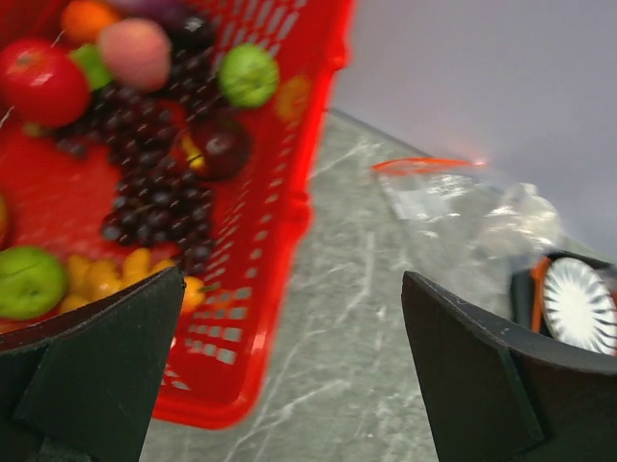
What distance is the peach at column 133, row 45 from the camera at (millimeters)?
400 millimeters.
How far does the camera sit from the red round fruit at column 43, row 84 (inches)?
14.0 inches.
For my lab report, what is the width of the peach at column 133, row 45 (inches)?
2.8 inches.
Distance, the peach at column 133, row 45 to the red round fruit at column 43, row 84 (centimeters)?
9.9 centimeters.
